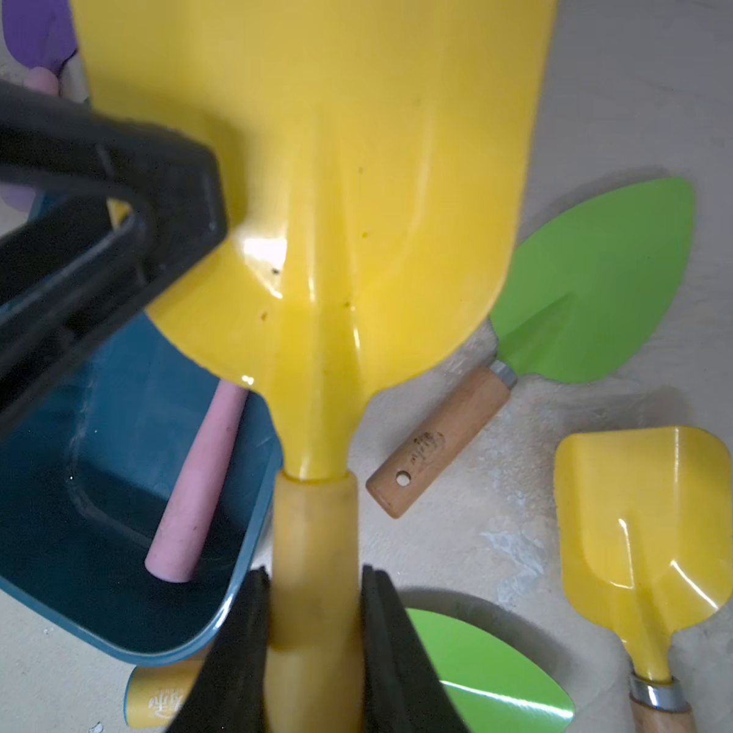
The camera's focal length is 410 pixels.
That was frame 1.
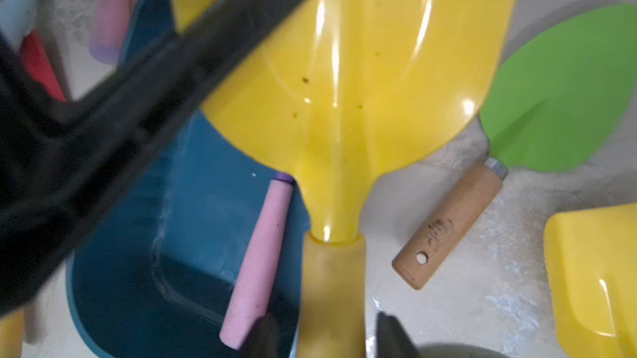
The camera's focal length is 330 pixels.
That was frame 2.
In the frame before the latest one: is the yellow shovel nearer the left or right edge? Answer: right
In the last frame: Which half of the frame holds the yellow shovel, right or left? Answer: right
